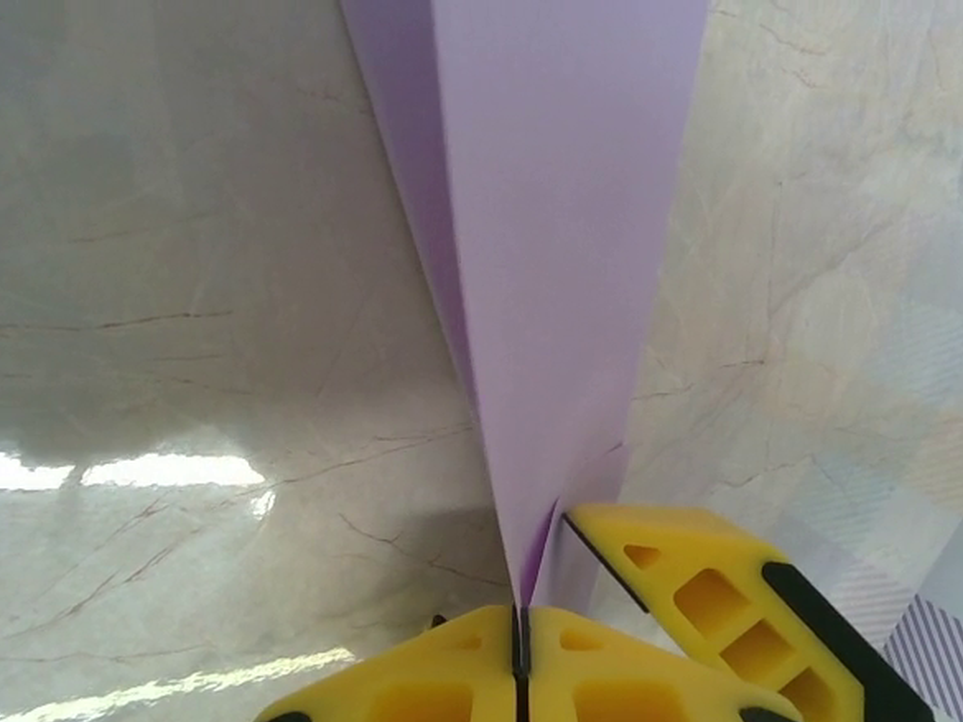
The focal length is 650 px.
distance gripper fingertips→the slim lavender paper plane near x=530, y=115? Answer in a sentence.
The slim lavender paper plane near x=530, y=115 sits 0.085 m from the gripper's fingertips.
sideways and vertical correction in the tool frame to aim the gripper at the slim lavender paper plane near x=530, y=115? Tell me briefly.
Move 0.002 m to the right and 0.067 m up.
